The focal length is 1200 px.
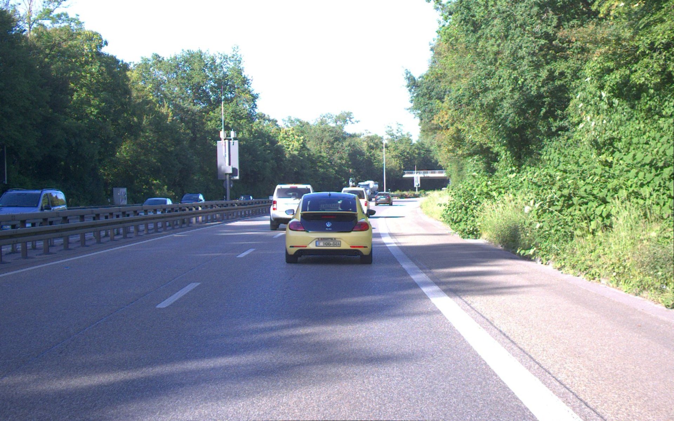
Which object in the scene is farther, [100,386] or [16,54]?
[16,54]

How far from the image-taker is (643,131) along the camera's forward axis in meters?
31.2

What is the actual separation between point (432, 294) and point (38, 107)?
55903 mm

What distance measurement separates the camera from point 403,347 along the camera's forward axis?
1159 cm

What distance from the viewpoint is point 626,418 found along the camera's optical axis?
8136mm

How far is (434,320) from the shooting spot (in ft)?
45.4

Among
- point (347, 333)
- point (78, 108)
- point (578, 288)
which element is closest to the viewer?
point (347, 333)

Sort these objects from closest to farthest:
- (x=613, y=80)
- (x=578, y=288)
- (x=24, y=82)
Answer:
(x=578, y=288)
(x=613, y=80)
(x=24, y=82)

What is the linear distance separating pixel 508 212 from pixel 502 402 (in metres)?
28.2

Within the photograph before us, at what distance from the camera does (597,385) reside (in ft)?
31.3

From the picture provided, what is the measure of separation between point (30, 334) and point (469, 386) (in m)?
5.14

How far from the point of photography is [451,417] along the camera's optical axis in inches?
318

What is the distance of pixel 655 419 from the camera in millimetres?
8178

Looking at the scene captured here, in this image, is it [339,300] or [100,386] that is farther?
[339,300]

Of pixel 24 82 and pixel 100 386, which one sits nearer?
pixel 100 386

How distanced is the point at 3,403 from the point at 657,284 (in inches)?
444

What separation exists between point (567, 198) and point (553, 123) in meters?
22.8

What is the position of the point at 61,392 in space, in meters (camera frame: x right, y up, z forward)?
(-2.03, -1.37, 8.90)

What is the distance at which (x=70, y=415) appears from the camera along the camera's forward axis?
8.01 meters

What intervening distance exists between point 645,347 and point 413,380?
3.23m

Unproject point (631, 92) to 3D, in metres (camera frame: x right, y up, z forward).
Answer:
(8.28, 3.16, 33.57)

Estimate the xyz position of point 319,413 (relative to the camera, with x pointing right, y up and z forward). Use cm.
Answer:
(-11, -140, 819)

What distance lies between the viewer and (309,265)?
76.1 ft
